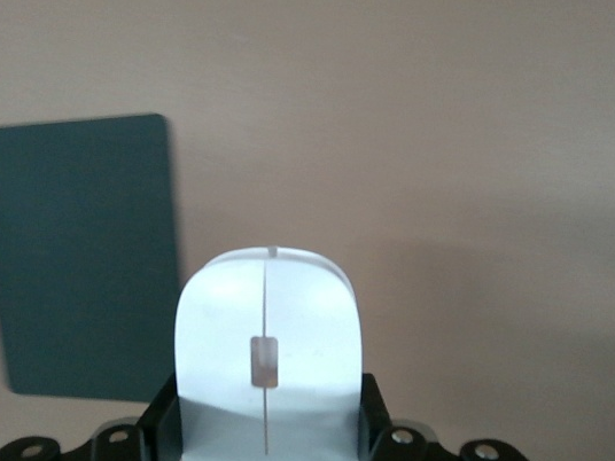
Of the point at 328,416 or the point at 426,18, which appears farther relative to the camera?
the point at 426,18

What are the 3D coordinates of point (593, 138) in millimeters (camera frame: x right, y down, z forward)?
(162, -52, 254)

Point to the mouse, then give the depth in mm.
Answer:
(267, 385), 134 mm

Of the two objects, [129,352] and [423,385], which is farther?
[129,352]

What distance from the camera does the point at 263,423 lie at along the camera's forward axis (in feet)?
0.446

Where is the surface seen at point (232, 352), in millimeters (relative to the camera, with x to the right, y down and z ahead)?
(-23, 37, 133)

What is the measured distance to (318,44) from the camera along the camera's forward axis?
27.2cm

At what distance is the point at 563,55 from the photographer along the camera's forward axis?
25.1 cm

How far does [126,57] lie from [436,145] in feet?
0.685

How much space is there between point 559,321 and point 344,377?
19.7cm

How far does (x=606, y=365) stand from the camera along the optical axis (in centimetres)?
26.8

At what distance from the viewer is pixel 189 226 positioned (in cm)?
30.2

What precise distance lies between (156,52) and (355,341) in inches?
9.65

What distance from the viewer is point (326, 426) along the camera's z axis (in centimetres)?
13.6

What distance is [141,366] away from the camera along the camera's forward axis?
12.75 inches

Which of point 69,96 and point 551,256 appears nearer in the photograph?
point 551,256

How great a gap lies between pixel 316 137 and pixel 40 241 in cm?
21.8

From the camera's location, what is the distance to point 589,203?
0.258m
